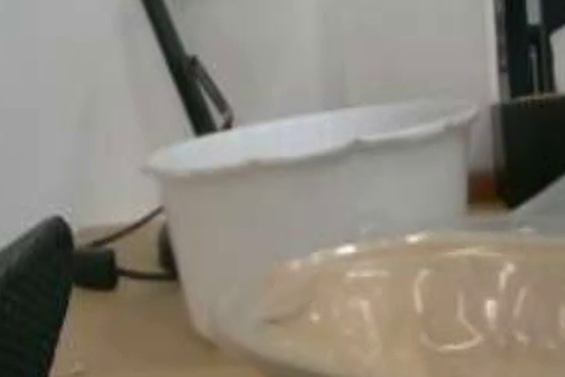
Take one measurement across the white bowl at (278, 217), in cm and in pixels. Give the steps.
Actual span ≈ 18.4 cm
Edge pixels: (173, 249), (469, 161)
Apparent span = sqrt((469 - 173)^2 + (249 - 161)^2) = 309 px
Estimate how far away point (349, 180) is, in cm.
39.7
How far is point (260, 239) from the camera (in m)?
0.409
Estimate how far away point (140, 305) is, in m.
0.560
